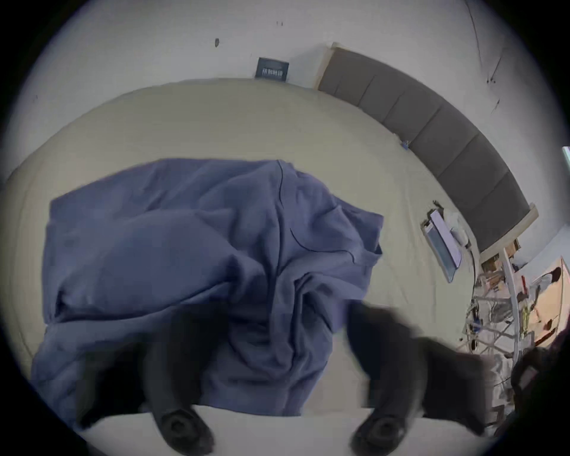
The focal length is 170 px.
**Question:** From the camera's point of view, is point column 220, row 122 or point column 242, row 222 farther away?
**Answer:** point column 220, row 122

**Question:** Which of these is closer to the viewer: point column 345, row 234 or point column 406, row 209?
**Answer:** point column 345, row 234

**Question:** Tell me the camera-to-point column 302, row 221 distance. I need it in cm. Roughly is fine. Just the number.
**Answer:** 14

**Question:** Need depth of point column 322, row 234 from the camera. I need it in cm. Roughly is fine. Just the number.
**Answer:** 14

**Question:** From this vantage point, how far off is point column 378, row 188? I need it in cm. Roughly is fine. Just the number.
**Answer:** 25

